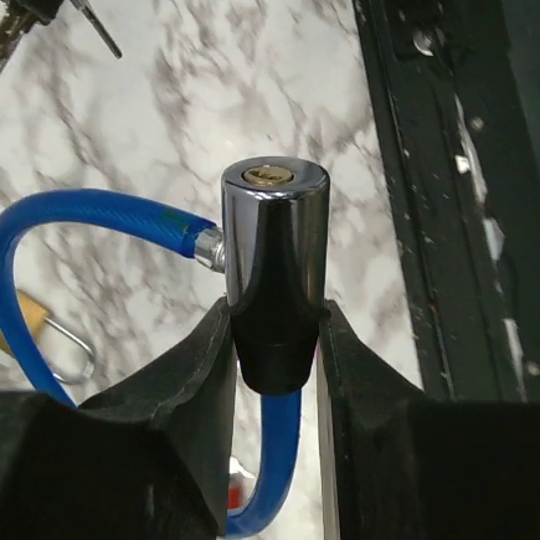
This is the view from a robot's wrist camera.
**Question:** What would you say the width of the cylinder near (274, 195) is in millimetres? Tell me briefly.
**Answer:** I'd say 23 mm.

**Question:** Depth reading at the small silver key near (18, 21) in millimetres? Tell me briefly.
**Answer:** That's 126 mm.

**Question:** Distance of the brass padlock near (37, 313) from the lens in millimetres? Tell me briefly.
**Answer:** Roughly 477 mm.

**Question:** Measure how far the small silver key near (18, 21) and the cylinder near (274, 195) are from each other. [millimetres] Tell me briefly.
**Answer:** roughly 90 mm

